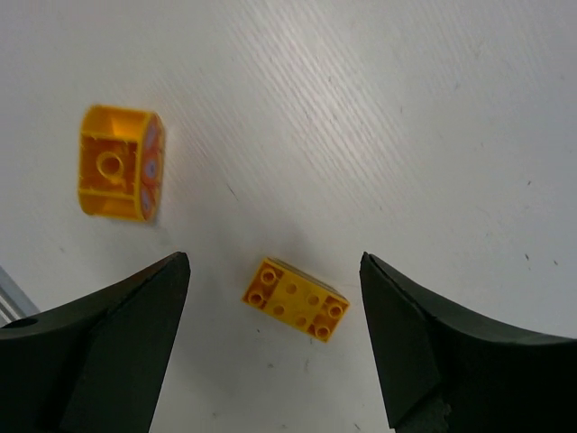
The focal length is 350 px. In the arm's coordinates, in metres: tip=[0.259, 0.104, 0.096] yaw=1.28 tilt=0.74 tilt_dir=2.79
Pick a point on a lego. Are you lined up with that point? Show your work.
Lego: pixel (281, 290)
Spot straight below the gripper: (272, 227)
Offset right in the picture: about 0.005 m
Offset up in the picture: about -0.038 m
Picture right, in the arm's axes = (cos(yaw), sin(yaw)) = (cos(1.28), sin(1.28)) = (0.287, 0.958)
Picture up, in the arm's axes = (-sin(yaw), cos(yaw)) = (-0.958, 0.287)
Move = offset right * picture right + offset up * picture up = 0.005 * (0.287, 0.958) + (-0.038) * (-0.958, 0.287) = (0.038, -0.006) m
Goal = tip + move = (0.259, 0.104) + (0.038, -0.006) = (0.297, 0.098) m
Distance to move = sqrt(0.038^2 + (-0.006)^2) = 0.038 m
Lined up (within 0.02 m)? 0.038 >= 0.02, so no
